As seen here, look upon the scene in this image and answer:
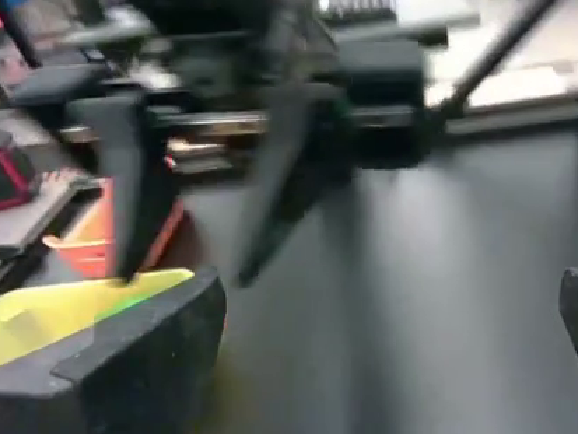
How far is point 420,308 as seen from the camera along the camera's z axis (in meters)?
0.38

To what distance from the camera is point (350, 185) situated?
554mm

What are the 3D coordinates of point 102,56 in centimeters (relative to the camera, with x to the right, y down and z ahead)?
(-36.9, -32.3, 96.3)

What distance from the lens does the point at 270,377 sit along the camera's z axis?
0.37 m

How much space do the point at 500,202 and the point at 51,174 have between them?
321.7 cm

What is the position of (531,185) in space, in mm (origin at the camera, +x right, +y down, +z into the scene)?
(267, -35, 468)

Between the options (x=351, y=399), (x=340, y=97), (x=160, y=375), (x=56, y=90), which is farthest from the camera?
(x=351, y=399)

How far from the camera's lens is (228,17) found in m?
0.19

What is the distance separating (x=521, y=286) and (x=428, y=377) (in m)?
0.12

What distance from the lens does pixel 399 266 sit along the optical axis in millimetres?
425

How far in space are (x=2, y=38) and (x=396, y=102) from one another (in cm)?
494.2

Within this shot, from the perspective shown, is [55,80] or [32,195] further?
[32,195]

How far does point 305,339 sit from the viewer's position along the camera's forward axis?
388 millimetres

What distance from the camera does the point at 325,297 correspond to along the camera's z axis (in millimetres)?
420

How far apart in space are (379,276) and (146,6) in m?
0.31

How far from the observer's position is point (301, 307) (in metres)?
0.42

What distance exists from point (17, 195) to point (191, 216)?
2639mm

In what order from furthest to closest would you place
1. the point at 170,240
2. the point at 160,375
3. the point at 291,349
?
1. the point at 170,240
2. the point at 291,349
3. the point at 160,375

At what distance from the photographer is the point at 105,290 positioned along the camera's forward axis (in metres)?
0.41

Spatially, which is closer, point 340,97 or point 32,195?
point 340,97

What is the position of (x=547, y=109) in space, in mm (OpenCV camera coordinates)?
(347, -144, 563)

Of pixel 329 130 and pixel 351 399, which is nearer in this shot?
pixel 329 130

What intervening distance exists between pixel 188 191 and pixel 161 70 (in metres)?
0.43
